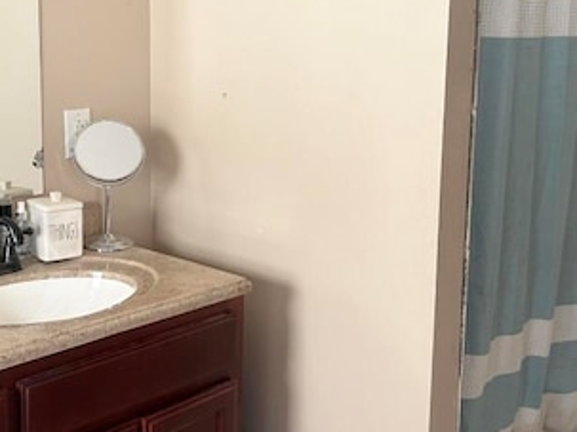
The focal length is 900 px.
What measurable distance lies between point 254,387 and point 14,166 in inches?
32.4

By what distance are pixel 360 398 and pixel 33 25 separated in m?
1.17

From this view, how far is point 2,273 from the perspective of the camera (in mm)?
1969

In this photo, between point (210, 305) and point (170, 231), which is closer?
point (210, 305)

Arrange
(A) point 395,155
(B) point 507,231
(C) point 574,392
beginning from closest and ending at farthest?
(A) point 395,155 → (B) point 507,231 → (C) point 574,392

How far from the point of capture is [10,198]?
211 centimetres

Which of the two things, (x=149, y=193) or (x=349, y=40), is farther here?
(x=149, y=193)

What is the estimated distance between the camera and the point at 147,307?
1.80m

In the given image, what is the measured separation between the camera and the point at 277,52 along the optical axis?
6.98 feet

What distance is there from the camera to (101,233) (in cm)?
232

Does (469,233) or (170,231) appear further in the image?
(170,231)

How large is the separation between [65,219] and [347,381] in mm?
757

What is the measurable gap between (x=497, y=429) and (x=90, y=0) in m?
1.54

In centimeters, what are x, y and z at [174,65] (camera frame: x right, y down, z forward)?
(-30, -40, 236)

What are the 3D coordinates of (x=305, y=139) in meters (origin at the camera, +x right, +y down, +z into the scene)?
(0.04, -0.18, 2.11)

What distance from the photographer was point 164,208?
8.09 feet

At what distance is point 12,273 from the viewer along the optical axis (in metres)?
1.99

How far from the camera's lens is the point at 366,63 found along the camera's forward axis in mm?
1964

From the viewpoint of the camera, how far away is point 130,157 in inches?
86.5

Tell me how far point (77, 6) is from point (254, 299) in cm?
86

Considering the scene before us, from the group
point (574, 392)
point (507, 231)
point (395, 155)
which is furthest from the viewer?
point (574, 392)

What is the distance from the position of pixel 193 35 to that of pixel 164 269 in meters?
0.63

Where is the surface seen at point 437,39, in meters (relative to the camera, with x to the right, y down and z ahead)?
(0.30, -0.36, 1.84)
